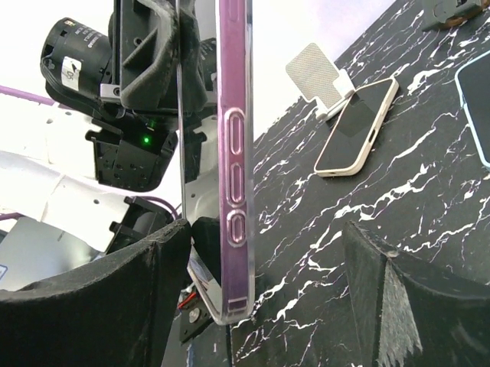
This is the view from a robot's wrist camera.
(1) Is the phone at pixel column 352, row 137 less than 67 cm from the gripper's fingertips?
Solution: Yes
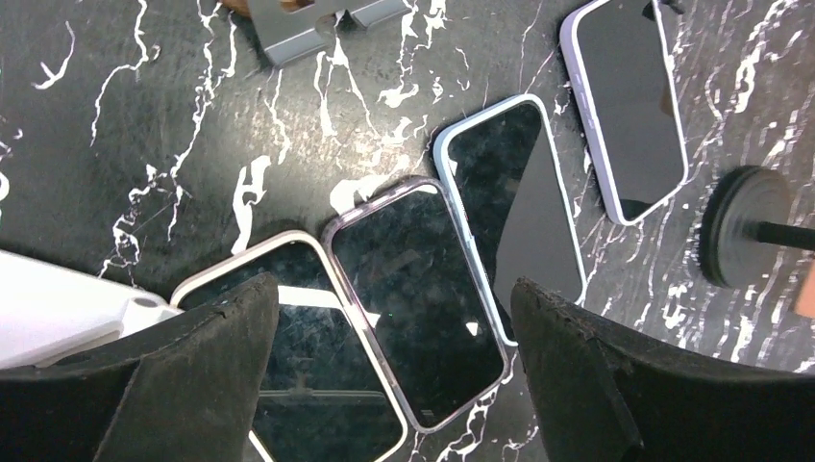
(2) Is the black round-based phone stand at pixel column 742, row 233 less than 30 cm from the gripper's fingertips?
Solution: No
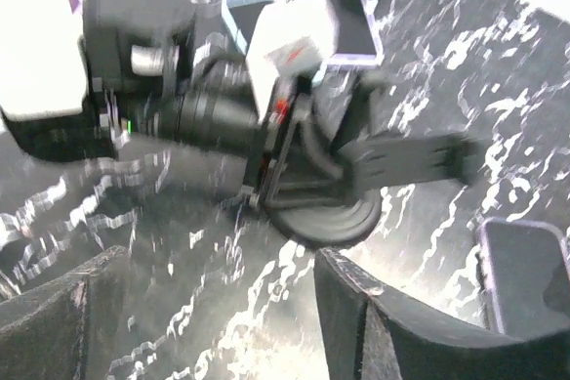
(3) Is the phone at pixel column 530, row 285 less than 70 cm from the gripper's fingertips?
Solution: Yes
